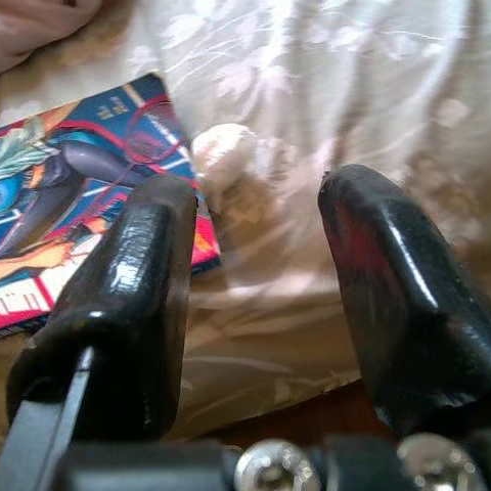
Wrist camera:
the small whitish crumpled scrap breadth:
36 mm
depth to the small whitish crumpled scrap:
253 mm
